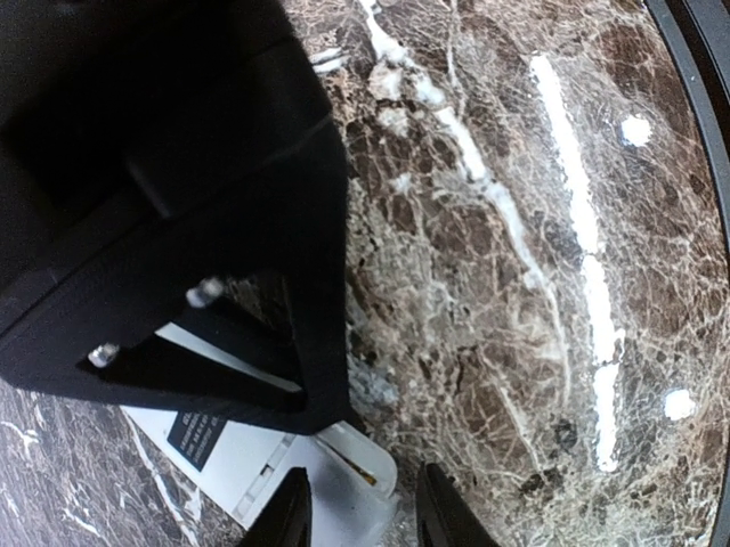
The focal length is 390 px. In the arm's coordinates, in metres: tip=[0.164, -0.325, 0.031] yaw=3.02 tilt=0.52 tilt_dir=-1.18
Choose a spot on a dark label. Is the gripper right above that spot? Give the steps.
Dark label: pixel (194, 438)
Spot straight below the gripper: (367, 476)
Offset right in the image ~ -0.060 m
Offset up in the image ~ 0.002 m
Image right, in the arm's axes = (cos(yaw), sin(yaw)) = (cos(3.02), sin(3.02)) = (-0.993, 0.121)
Image up, in the arm's axes = (-sin(yaw), cos(yaw)) = (-0.121, -0.993)
Move = offset right * image right + offset up * image up = -0.060 * (-0.993, 0.121) + 0.002 * (-0.121, -0.993) = (0.059, -0.009) m
Target = tip + move = (0.164, -0.325) + (0.059, -0.009) = (0.223, -0.334) m
Length of the move = sqrt(0.059**2 + (-0.009)**2) = 0.060 m
Lined up (within 0.02 m)? 0.060 >= 0.02, so no
